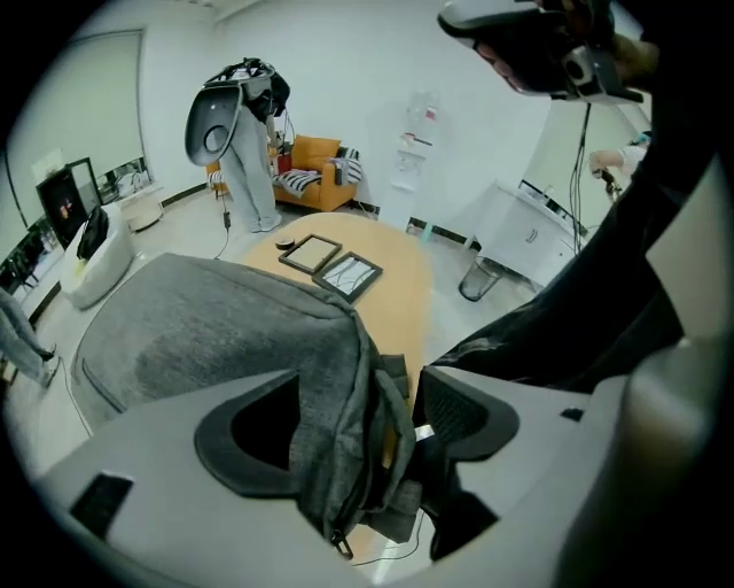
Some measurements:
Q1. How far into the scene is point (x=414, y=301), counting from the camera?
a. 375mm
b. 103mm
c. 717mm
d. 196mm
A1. a

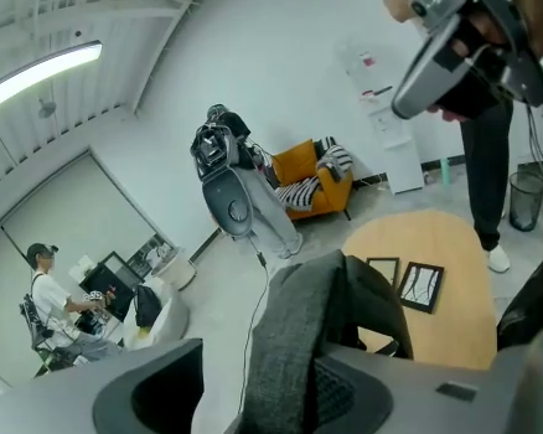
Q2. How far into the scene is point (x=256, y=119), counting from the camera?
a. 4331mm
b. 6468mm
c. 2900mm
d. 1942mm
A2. d

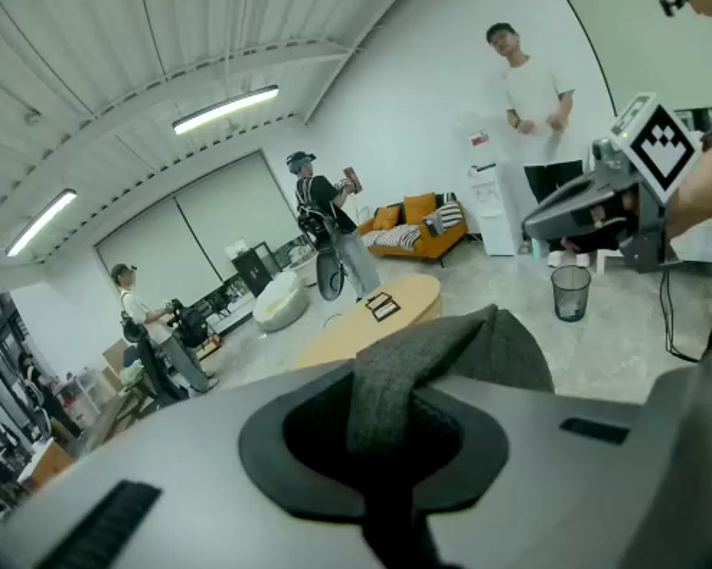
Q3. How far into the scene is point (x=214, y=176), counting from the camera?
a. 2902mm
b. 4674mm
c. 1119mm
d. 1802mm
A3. a

